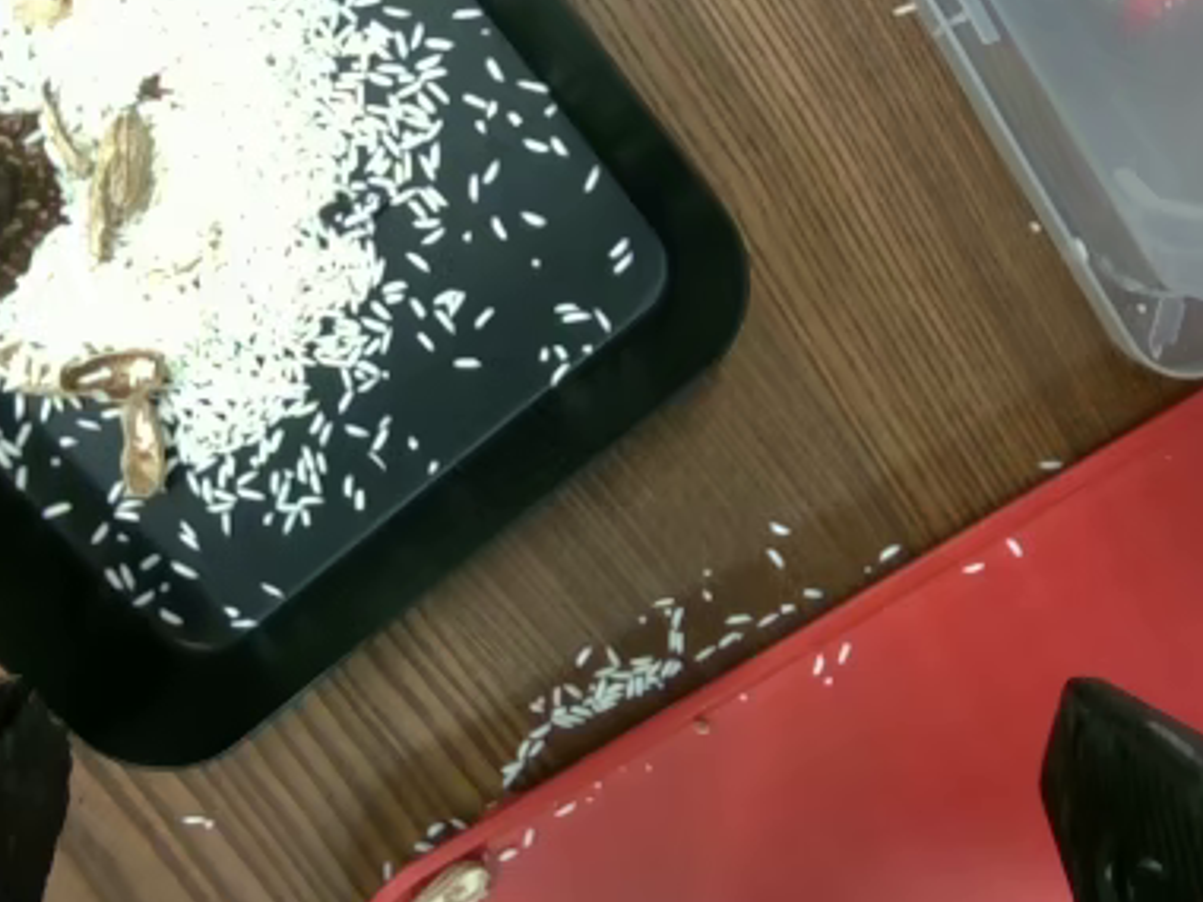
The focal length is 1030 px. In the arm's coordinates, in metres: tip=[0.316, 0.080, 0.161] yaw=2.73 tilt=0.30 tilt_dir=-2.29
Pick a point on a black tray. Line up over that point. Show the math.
Black tray: pixel (156, 694)
Spot straight below the gripper: (490, 386)
Offset right in the picture: about -0.084 m
Offset up in the picture: about -0.075 m
Picture right, in the arm's axes = (cos(yaw), sin(yaw)) = (cos(2.73), sin(2.73)) = (-0.916, 0.400)
Picture up, in the arm's axes = (-sin(yaw), cos(yaw)) = (-0.400, -0.916)
Move = offset right * picture right + offset up * picture up = -0.084 * (-0.916, 0.400) + (-0.075) * (-0.400, -0.916) = (0.107, 0.035) m
New position = tip + move = (0.316, 0.080) + (0.107, 0.035) = (0.423, 0.115) m
Distance to move = sqrt(0.107^2 + 0.035^2) = 0.113 m
Lined up before moving (within 0.02 m)? 0.113 >= 0.02, so no
